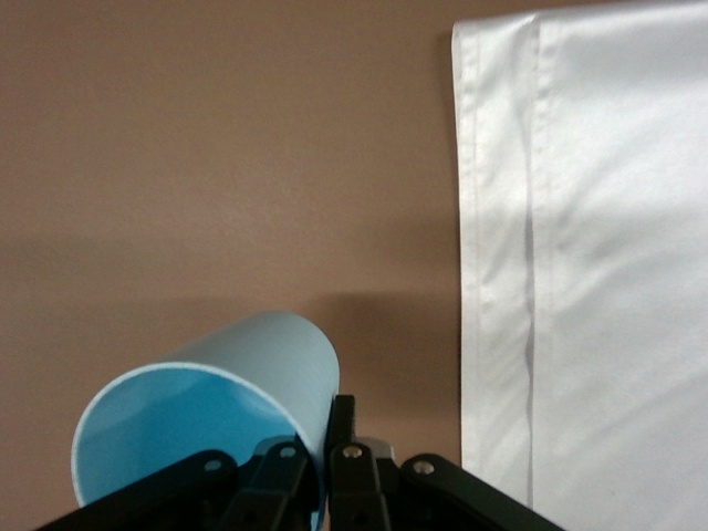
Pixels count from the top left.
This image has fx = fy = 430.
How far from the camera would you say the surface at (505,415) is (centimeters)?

26.9 cm

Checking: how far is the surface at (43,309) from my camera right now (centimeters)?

28.5 cm

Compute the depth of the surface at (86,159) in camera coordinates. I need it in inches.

10.7 in

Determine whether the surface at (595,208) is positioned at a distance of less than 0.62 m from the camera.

yes

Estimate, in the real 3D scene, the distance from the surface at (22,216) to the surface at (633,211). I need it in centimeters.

38.4 cm

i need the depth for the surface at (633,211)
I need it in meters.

0.250 m

